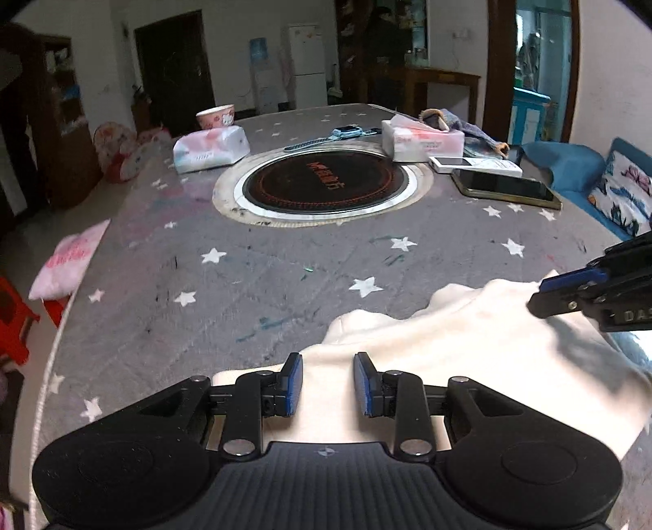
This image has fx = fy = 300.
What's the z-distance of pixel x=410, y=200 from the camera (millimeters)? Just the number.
344
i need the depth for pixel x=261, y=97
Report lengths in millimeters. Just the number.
3881
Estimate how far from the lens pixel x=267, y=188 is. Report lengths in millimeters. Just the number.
396
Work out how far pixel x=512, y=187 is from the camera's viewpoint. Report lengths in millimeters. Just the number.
349
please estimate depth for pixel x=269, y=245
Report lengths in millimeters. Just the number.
288
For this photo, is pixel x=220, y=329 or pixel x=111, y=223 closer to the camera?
pixel x=220, y=329
